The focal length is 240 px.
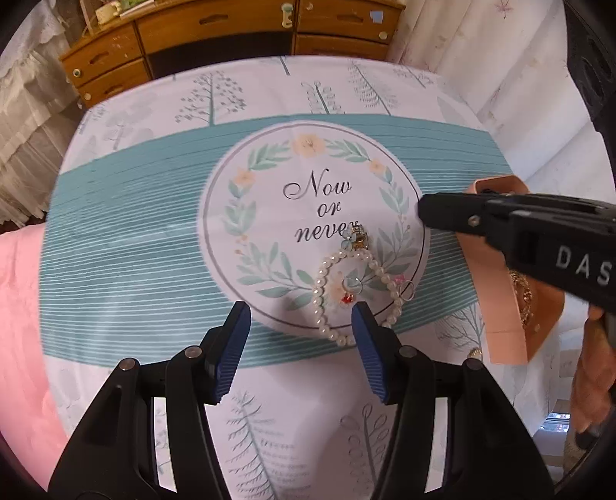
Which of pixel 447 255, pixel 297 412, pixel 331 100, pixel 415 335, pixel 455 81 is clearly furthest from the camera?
pixel 455 81

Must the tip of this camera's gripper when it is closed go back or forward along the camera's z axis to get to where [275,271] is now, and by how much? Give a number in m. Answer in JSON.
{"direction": "forward", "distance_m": 0.044}

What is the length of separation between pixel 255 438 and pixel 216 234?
16.5cm

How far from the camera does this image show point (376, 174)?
0.698 ft

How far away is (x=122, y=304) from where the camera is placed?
15.1 cm

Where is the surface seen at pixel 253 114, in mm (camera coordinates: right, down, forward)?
(-53, -140, 227)

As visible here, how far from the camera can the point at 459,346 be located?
16.4 cm

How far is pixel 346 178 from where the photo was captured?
0.206m

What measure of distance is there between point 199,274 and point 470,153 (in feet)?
1.155

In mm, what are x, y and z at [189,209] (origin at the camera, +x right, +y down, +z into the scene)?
(-95, -28, 184)

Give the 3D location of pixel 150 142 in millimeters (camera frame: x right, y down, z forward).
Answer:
(-169, -111, 206)

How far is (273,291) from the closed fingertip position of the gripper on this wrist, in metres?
0.044

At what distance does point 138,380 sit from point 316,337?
126mm

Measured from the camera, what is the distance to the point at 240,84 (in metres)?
0.248

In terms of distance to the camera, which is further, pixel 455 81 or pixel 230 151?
pixel 455 81

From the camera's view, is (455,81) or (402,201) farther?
(455,81)

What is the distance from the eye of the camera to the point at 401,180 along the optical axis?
21.4 centimetres

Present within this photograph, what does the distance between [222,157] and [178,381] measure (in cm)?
19.6

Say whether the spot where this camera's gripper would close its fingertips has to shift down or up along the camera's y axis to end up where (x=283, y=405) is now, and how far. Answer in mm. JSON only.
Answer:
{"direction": "down", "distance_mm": 84}

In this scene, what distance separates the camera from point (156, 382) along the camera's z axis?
0.202ft

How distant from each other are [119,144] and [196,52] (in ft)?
2.001

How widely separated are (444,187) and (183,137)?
28.5cm

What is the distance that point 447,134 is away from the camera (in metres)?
0.254

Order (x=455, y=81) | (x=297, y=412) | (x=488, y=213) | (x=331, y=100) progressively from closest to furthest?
(x=488, y=213), (x=297, y=412), (x=331, y=100), (x=455, y=81)

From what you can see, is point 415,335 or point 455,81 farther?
point 455,81

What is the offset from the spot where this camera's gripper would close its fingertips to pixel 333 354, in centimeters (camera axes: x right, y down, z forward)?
(2.3, 4.7, 2.7)

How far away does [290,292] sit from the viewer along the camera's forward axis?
17.0 cm
